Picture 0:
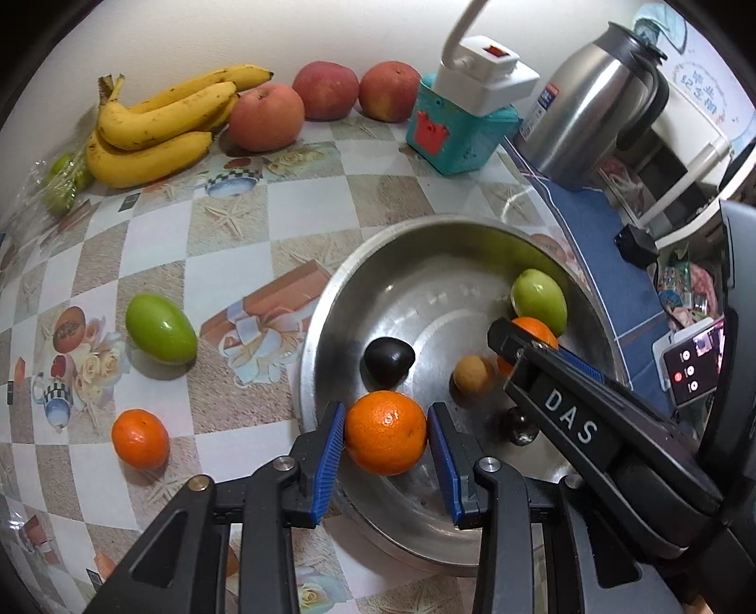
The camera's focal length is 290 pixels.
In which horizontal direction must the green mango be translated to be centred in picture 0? right
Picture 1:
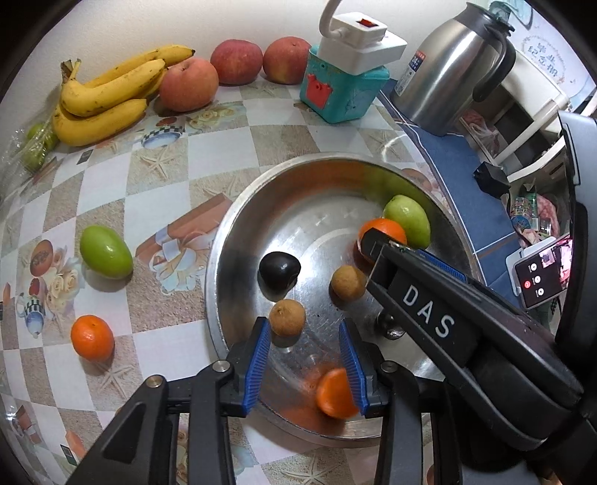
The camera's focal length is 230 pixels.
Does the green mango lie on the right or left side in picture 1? left
